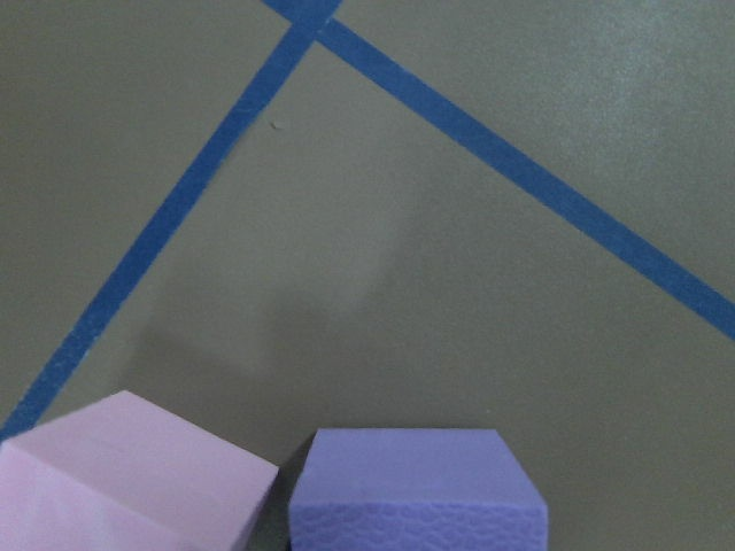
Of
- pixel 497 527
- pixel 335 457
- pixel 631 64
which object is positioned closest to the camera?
pixel 497 527

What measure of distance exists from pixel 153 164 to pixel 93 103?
0.103 feet

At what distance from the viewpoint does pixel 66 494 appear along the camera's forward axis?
13.0 centimetres

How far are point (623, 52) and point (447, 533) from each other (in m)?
0.165

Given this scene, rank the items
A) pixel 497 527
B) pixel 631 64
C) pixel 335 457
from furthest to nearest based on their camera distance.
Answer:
pixel 631 64, pixel 335 457, pixel 497 527

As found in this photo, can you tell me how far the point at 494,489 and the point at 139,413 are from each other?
0.118 metres

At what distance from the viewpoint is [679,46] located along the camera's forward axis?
18.2 centimetres

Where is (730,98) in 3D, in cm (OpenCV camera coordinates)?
(12.5, -6.0, 18.1)

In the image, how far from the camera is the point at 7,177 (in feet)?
0.635

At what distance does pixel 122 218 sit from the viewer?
192 mm

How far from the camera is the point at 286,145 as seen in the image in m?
0.189

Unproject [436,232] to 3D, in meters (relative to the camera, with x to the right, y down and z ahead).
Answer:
(0.024, -0.015, 0.187)

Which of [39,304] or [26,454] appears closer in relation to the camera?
[26,454]

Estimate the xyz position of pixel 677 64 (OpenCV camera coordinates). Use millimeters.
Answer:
(107, -72, 182)

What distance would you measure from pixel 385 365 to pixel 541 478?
68 millimetres

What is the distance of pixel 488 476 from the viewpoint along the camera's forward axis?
0.469 ft

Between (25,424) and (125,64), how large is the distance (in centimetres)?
13.6

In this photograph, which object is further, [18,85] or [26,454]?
[18,85]

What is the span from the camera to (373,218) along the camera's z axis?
0.188 metres

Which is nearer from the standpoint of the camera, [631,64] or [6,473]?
[6,473]

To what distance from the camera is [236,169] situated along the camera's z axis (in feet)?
0.622

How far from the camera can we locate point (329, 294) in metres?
0.189

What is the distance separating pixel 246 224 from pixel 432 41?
92mm
